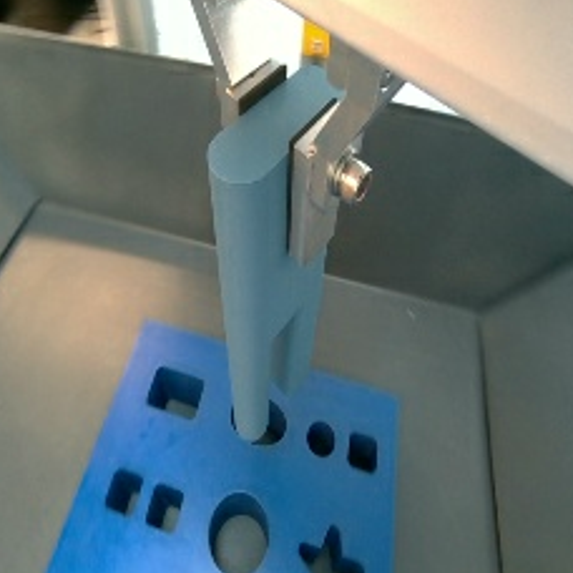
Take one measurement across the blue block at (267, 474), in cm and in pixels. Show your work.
Physical span: about 23.1 cm
Edges: (88, 469), (392, 478)
Span in pixels = sqrt((392 - 88)^2 + (478 - 469)^2) = 304 px
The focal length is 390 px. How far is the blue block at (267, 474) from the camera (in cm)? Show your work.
Depth = focal length * physical span / span in pixels = 390 * 23.1 / 304 = 29.6 cm
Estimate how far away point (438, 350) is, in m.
0.409
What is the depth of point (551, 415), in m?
0.330
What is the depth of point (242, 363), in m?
0.180
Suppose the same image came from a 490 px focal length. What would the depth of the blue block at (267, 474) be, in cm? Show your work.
Depth = focal length * physical span / span in pixels = 490 * 23.1 / 304 = 37.2 cm
